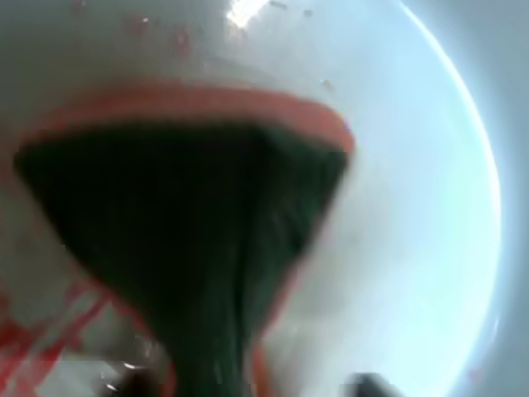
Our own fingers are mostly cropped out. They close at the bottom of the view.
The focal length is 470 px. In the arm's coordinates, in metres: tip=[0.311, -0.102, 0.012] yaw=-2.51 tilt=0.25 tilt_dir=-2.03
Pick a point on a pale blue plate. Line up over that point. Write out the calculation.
Pale blue plate: at (454, 184)
Where the gripper would land: (247, 395)
Error right in the image ≈ 0.049 m
Error up in the image ≈ 0.038 m
Image right, in the arm's axes = (cos(yaw), sin(yaw)) = (cos(-2.51), sin(-2.51)) = (-0.807, -0.590)
Image up, in the arm's axes = (-sin(yaw), cos(yaw)) = (0.590, -0.807)
Move = error right × image right + error up × image up = 0.049 × (-0.807, -0.590) + 0.038 × (0.590, -0.807) = (-0.017, -0.060) m
Target = tip + move = (0.311, -0.102) + (-0.017, -0.060) = (0.294, -0.162) m
Distance to move = √((-0.017)² + (-0.060)²) = 0.062 m
Already lined up (within 0.02 m)? 0.062 ≥ 0.02, so no
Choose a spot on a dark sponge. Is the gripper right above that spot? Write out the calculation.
Dark sponge: at (186, 242)
Where the gripper would land: (247, 395)
Error right in the image ≈ -0.011 m
Error up in the image ≈ 0.037 m
Image right, in the arm's axes = (cos(yaw), sin(yaw)) = (cos(-2.51), sin(-2.51)) = (-0.807, -0.590)
Image up, in the arm's axes = (-sin(yaw), cos(yaw)) = (0.590, -0.807)
Move = error right × image right + error up × image up = -0.011 × (-0.807, -0.590) + 0.037 × (0.590, -0.807) = (0.031, -0.023) m
Target = tip + move = (0.311, -0.102) + (0.031, -0.023) = (0.342, -0.125) m
Distance to move = √(0.031² + (-0.023)²) = 0.039 m
Lined up (within 0.02 m)? 0.039 ≥ 0.02, so no
